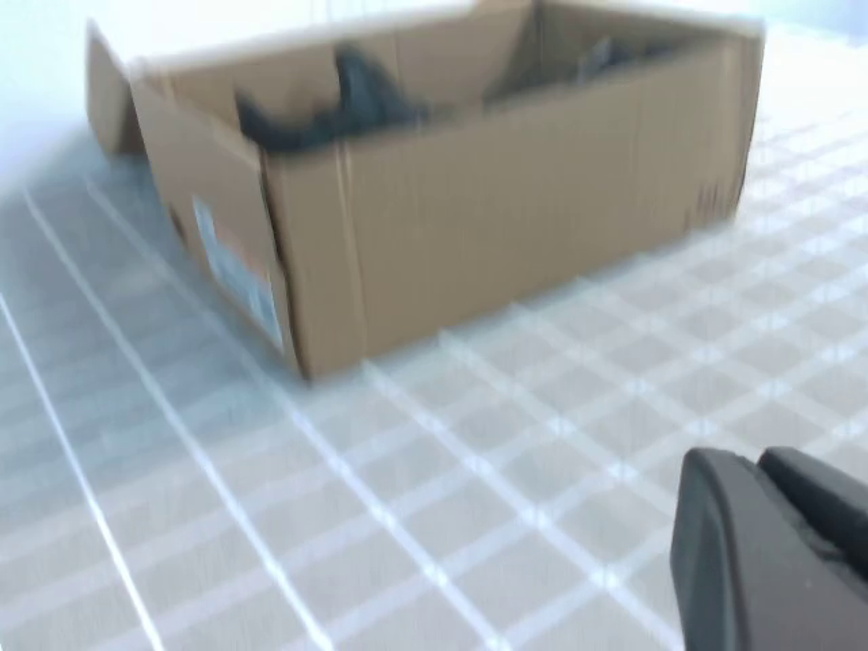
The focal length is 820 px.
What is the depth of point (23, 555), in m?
0.33
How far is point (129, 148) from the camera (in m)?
0.68
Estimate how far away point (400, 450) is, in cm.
36.8
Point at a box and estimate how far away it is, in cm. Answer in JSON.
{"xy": [357, 247], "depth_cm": 39.0}
